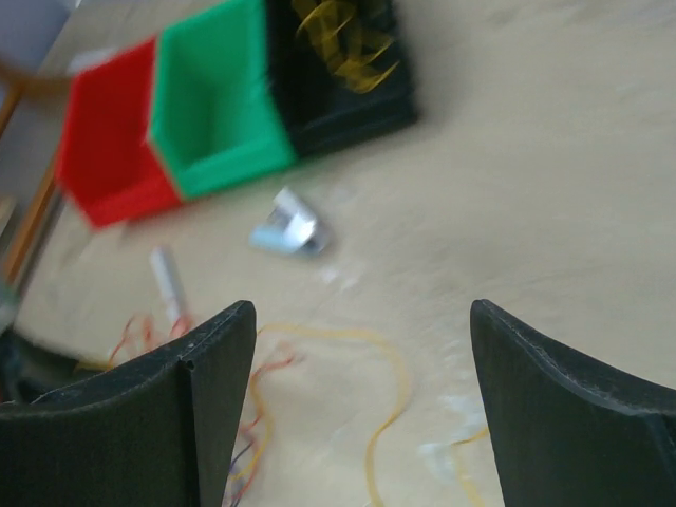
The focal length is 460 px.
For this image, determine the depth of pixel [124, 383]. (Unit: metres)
~0.081 metres
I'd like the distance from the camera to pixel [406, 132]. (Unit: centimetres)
~41.7 centimetres
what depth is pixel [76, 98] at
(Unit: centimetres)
~51.3 centimetres
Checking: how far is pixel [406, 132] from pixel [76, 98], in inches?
~14.2 inches
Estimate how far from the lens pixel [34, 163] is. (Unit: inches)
~25.1 inches
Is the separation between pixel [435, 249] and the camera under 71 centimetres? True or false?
true
